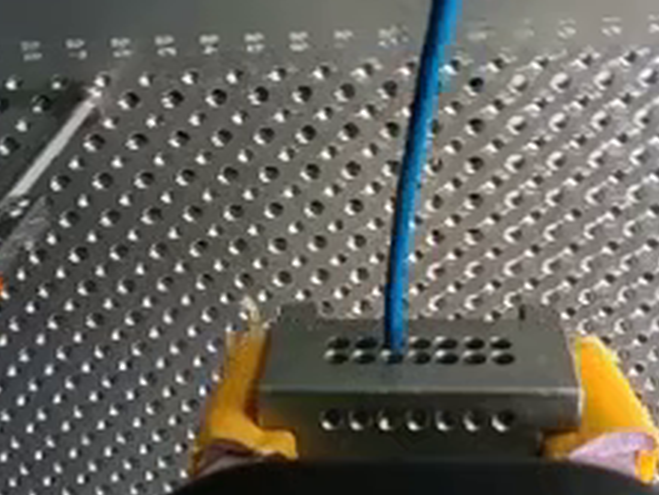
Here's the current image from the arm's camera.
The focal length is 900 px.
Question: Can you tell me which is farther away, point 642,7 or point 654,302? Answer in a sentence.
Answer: In this photo, of point 642,7 and point 654,302, the more distant one is point 654,302.

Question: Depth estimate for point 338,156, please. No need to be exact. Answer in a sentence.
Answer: Point 338,156 has a depth from the camera of 43 cm.

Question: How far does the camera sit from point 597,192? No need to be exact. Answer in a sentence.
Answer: The range from the camera to point 597,192 is 44 cm.

